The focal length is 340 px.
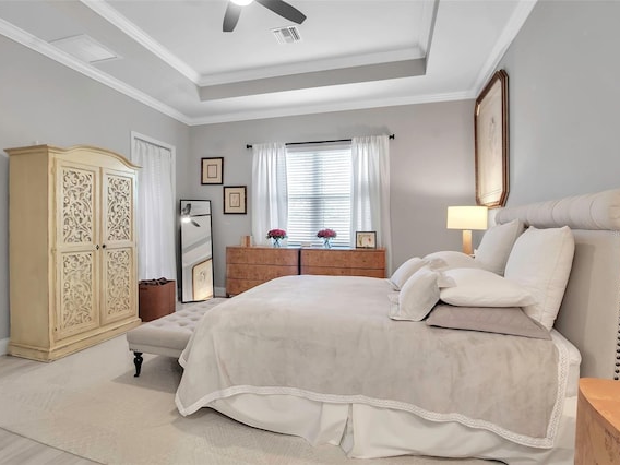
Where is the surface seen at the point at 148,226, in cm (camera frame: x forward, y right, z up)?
(449, -215, 8)

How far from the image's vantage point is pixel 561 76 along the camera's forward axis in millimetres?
2161

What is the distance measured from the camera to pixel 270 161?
4949 millimetres

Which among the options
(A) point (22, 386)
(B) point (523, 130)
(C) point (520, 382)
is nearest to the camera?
(C) point (520, 382)

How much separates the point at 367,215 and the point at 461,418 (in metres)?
3.25

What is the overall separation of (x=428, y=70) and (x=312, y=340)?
3.29m

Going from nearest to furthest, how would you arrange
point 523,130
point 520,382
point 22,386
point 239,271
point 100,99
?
point 520,382 < point 22,386 < point 523,130 < point 100,99 < point 239,271

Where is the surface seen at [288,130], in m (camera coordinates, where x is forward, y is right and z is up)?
(4.95, -0.32, 1.48)

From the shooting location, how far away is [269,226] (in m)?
4.98

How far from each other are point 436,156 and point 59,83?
4280 millimetres

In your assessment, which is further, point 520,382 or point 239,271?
point 239,271

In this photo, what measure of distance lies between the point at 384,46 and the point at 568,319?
10.5 feet

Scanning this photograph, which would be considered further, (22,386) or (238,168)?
(238,168)

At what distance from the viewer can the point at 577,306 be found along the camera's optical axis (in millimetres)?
1616

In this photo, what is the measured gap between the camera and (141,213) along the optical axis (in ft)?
14.3

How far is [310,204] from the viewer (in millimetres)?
4948

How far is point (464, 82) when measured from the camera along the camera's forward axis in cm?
405

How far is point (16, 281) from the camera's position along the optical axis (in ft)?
9.28

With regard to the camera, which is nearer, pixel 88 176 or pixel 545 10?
pixel 545 10

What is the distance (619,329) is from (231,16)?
300cm

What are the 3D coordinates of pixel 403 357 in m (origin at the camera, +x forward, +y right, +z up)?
(1.61, 0.43, -0.59)

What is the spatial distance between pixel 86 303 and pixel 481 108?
4.62 m

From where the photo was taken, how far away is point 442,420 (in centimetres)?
156
